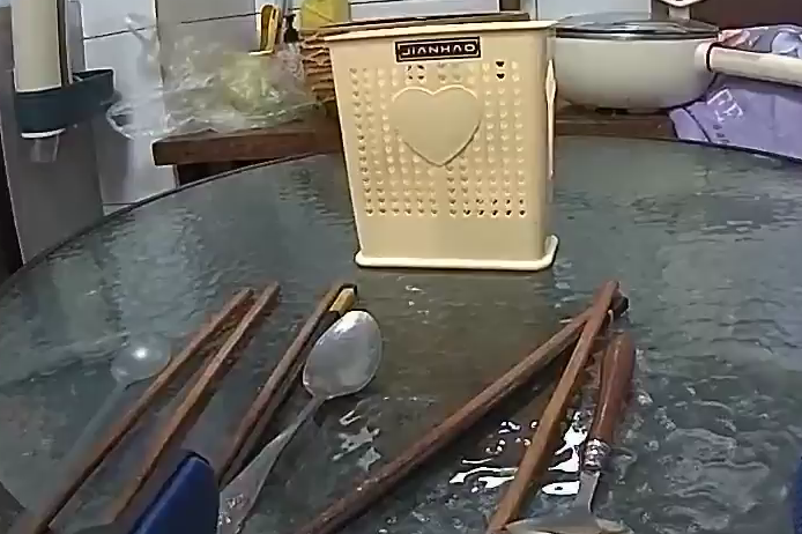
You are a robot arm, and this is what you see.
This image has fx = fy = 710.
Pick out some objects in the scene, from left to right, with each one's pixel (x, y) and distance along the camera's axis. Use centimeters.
1. metal spoon: [142, 357]; 34.3 cm
2. wooden chopstick: [192, 403]; 30.7 cm
3. wooden chopstick: [338, 299]; 41.3 cm
4. beige plastic utensil basket: [446, 126]; 43.6 cm

